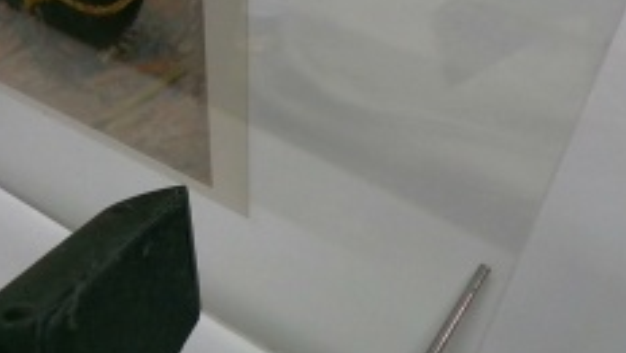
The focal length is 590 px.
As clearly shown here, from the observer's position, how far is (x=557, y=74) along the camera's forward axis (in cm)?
29.3

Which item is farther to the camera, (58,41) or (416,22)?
(416,22)

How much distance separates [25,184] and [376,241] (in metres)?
0.143

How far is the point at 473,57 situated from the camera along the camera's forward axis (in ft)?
0.999

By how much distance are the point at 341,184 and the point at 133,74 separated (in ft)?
0.343

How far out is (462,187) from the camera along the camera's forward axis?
245 mm

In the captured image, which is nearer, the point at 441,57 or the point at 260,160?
the point at 260,160

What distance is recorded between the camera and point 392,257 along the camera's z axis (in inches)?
8.78

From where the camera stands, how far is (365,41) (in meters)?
0.316

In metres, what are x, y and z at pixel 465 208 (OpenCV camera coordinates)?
(0.063, 0.013, 0.236)

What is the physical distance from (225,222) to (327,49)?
0.392ft

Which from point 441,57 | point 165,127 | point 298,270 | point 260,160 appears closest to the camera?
point 165,127

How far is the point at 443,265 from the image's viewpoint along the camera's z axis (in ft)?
0.720

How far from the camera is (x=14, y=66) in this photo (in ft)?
0.659

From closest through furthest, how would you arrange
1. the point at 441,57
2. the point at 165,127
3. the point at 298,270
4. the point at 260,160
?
the point at 165,127
the point at 298,270
the point at 260,160
the point at 441,57

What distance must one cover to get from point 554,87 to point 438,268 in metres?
0.130

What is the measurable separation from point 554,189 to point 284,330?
0.128 m

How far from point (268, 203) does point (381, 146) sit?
0.189 feet

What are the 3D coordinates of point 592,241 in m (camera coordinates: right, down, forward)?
(0.113, 0.026, 0.223)

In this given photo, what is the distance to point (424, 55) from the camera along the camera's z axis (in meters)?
0.306

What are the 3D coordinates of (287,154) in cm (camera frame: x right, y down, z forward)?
(-1.0, -0.9, 26.1)

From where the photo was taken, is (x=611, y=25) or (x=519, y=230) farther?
(x=611, y=25)

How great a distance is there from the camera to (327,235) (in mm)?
231
